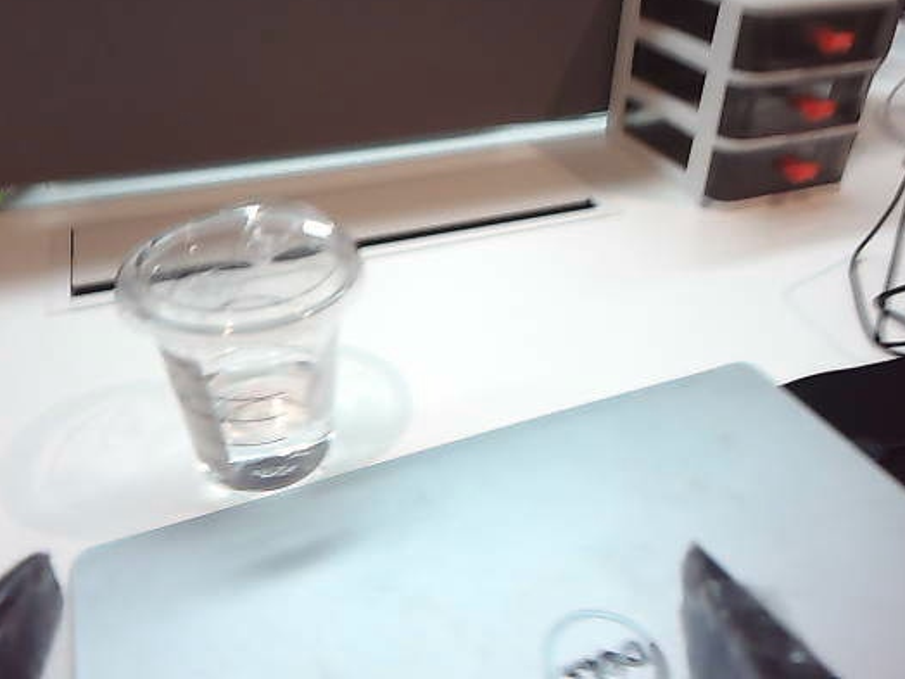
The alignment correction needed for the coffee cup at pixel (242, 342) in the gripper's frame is 6.6 centimeters to the left and 8.5 centimeters down.
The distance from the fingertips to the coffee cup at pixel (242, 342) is 20.4 centimeters.
